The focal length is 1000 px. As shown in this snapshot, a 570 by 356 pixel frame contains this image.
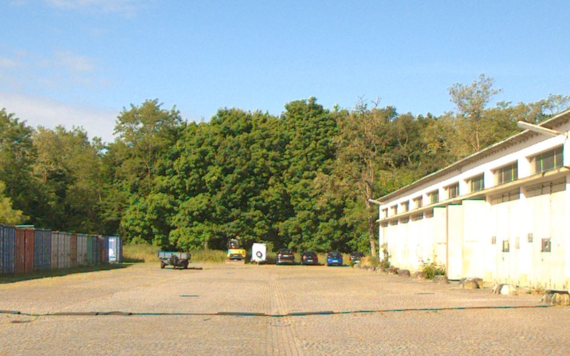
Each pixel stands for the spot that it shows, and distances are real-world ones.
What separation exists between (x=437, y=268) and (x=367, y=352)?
116ft

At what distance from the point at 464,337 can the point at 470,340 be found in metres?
0.62

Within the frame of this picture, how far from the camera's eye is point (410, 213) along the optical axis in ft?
219

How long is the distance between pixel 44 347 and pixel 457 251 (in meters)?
35.7

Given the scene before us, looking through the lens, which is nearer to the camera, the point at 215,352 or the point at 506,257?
the point at 215,352

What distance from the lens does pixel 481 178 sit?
47.1 m

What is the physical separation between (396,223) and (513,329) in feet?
182

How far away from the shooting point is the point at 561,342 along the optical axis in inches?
647

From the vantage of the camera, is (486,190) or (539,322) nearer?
(539,322)

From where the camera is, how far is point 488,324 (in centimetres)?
2059

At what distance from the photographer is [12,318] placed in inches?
953

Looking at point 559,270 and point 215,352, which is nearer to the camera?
point 215,352

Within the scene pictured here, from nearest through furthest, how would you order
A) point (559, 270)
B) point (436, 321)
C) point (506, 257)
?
point (436, 321) → point (559, 270) → point (506, 257)

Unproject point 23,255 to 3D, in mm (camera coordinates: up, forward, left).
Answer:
(-4231, 56611, 15009)

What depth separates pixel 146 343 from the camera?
1690 centimetres

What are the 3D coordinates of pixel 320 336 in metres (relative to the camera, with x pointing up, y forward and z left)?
(-2.90, 19.05, -0.67)

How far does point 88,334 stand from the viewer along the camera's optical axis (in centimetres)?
1883

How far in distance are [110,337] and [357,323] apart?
6367 mm

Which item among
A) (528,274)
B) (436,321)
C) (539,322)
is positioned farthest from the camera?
(528,274)

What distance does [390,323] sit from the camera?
21798 millimetres

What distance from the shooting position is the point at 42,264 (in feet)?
204

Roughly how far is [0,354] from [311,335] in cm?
648

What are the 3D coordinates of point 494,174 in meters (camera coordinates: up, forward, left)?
(0.14, 44.53, -9.25)
